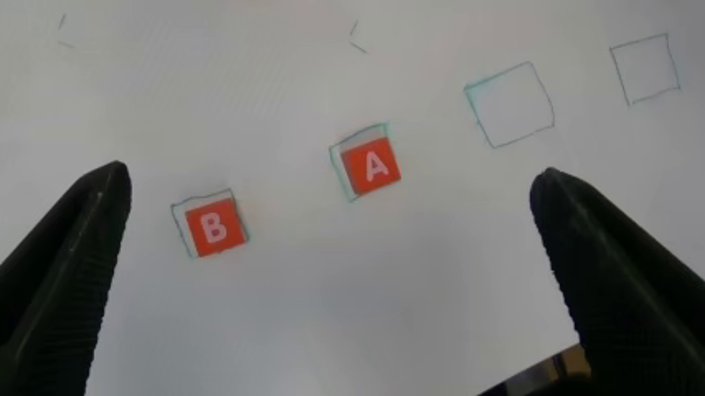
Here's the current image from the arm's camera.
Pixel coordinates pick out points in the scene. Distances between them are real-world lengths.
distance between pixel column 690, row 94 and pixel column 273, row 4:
33.1 centimeters
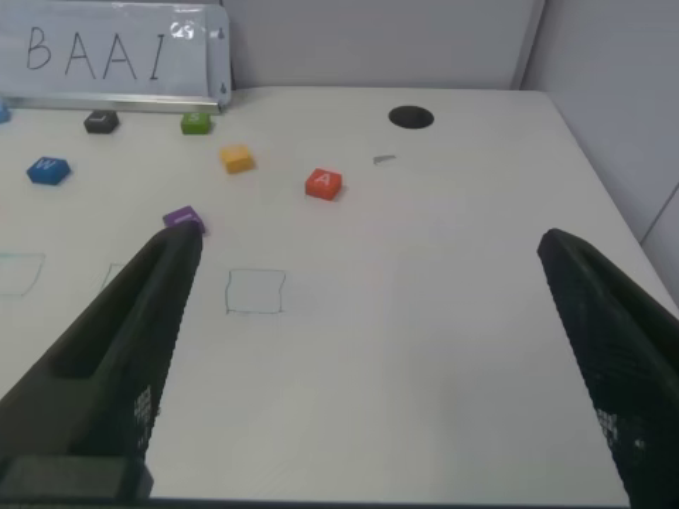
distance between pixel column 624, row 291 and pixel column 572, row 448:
25.8 centimeters
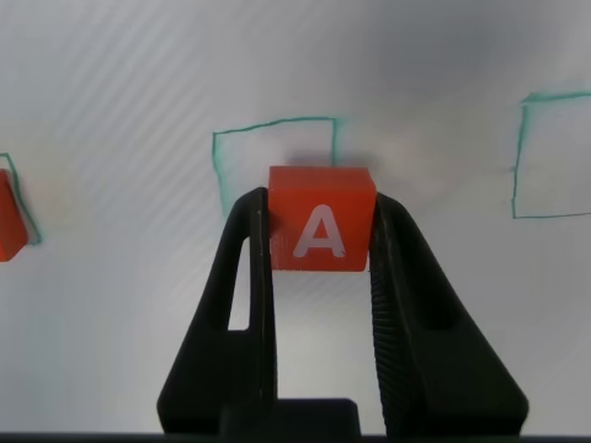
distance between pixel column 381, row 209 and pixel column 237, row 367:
5.7 centimeters
